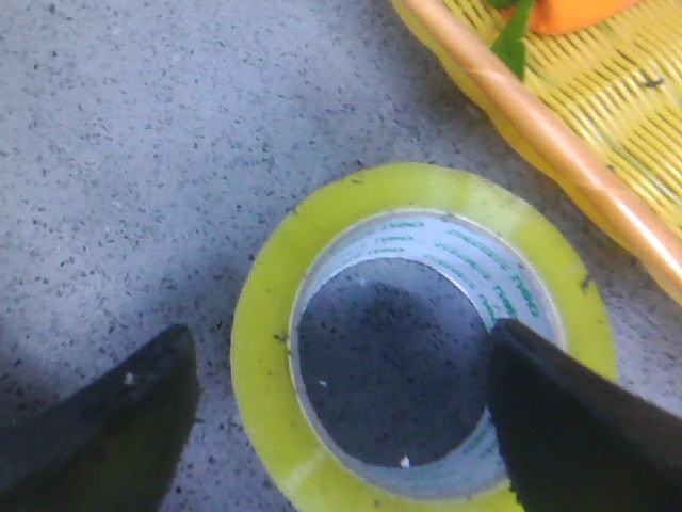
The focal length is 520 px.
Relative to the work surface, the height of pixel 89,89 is 0.0 inches.
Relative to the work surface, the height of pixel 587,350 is 1.8 inches.
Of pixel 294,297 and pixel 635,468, pixel 294,297 is lower.
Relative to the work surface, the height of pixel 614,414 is 4.7 inches.
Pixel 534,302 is 1.5 inches above the work surface.
